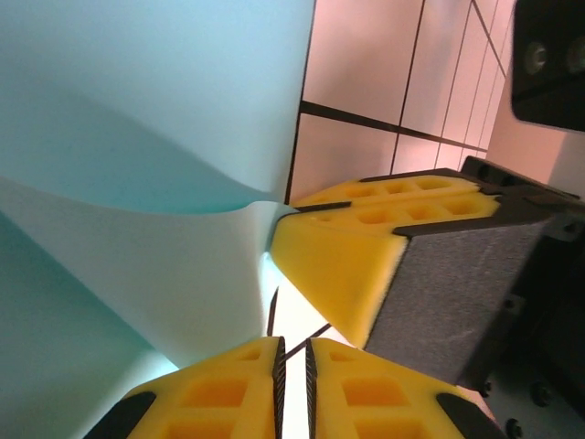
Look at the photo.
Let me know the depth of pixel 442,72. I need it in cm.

around 24.1 cm

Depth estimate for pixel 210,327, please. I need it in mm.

around 106 mm

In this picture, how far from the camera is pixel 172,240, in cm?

around 8.7 cm

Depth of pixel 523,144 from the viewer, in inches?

around 21.4 in

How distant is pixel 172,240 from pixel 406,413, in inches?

around 2.4 in

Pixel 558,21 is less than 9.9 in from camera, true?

yes

